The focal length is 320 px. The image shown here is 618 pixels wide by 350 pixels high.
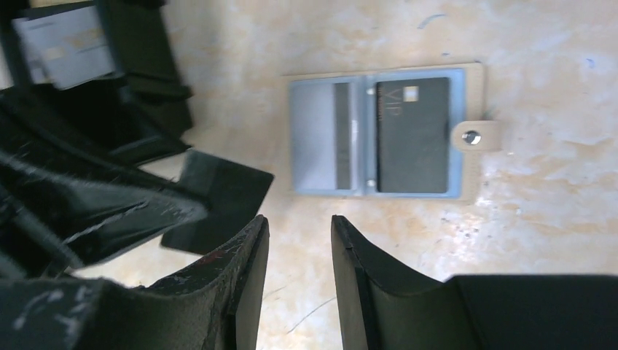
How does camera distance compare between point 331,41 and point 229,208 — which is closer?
point 229,208

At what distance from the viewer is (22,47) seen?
0.878 feet

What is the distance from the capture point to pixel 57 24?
0.249 m

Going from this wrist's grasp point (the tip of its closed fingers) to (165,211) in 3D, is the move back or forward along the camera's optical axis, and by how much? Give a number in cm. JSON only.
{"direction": "forward", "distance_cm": 4.2}

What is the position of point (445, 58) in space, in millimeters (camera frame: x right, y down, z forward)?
(101, -88, 233)

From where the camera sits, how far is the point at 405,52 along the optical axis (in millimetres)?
240

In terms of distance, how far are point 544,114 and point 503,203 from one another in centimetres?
6.8

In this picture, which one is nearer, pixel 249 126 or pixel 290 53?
pixel 290 53

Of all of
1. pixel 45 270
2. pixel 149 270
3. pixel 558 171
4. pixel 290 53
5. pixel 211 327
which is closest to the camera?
pixel 211 327

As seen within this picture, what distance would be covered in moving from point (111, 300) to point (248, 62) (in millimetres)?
274

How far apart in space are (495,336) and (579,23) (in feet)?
0.869

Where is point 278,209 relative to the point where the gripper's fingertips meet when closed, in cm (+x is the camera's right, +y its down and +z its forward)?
(-2.4, 1.0, 14.3)

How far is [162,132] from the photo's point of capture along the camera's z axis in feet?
0.836

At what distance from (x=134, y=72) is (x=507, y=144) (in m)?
0.281

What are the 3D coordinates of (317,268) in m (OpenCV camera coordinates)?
(0.007, 0.084, 0.288)

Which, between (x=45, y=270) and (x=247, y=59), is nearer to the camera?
(x=45, y=270)

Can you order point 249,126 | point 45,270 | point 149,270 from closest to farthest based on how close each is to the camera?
1. point 45,270
2. point 249,126
3. point 149,270

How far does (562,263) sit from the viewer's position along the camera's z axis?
228 mm

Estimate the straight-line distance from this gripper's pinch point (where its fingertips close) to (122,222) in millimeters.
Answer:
114

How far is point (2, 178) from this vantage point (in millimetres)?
151

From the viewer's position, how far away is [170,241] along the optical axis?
8.12 inches

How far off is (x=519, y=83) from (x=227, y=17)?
0.794 feet

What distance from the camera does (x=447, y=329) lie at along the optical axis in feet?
0.121

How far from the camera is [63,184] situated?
16.5 centimetres

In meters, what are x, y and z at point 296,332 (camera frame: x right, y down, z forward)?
(-0.013, 0.151, 0.305)

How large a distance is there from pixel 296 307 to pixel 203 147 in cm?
17.8

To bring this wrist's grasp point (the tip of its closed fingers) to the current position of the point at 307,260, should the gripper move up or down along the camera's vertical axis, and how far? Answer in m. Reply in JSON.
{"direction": "down", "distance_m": 0.056}
